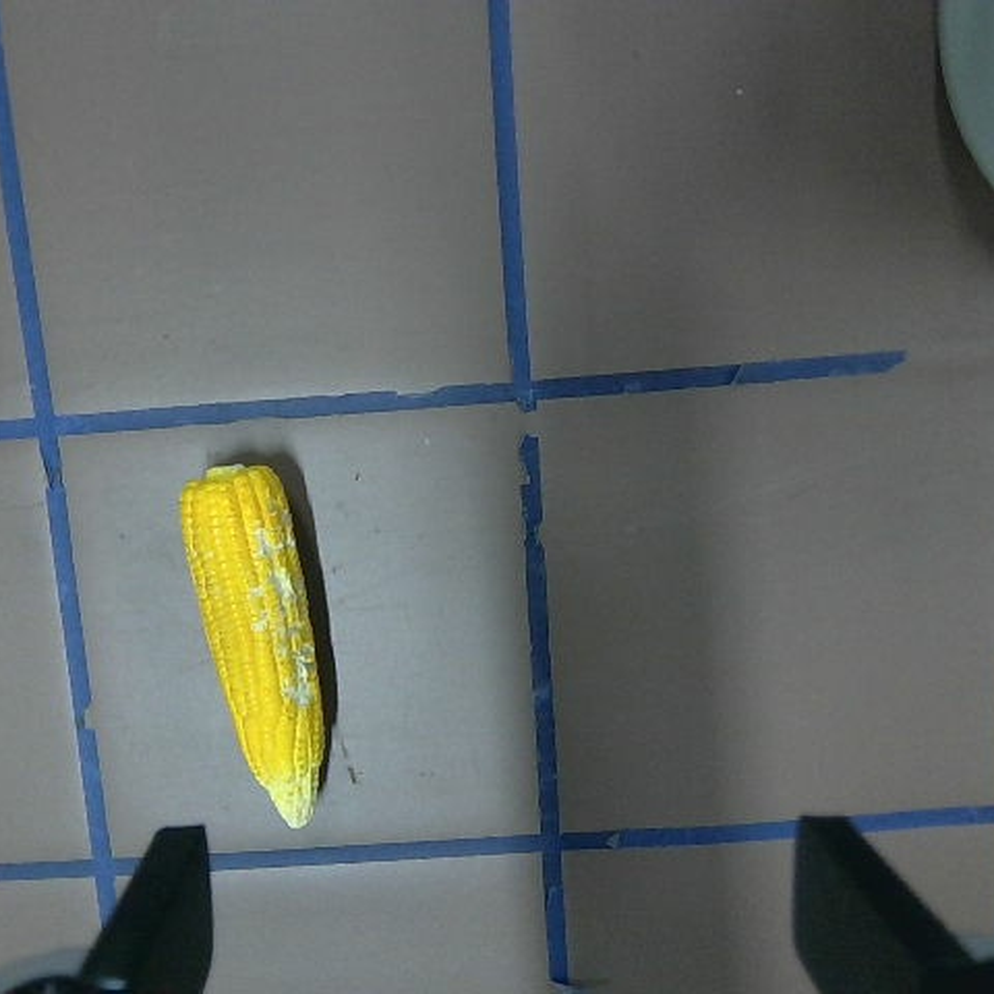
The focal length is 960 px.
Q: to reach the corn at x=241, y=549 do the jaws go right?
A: No
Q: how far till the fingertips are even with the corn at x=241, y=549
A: Looks like 0.280 meters.
